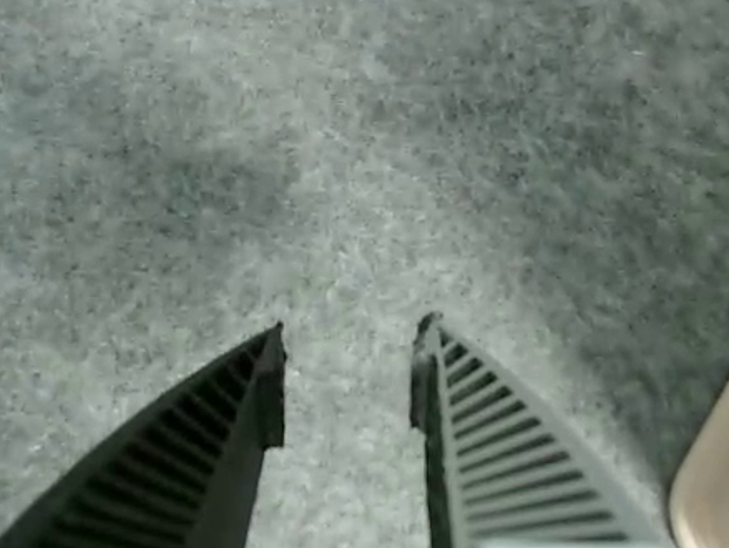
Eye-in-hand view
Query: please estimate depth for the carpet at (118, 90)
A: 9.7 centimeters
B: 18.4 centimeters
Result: B
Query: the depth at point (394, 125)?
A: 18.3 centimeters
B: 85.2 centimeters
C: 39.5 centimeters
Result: A
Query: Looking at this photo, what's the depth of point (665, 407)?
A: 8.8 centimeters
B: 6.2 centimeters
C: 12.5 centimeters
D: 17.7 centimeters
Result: D
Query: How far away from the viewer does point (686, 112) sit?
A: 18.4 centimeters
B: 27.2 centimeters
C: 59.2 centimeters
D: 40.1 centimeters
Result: A
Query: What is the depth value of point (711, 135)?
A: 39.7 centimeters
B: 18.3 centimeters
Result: B
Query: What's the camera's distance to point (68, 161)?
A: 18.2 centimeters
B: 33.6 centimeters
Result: A
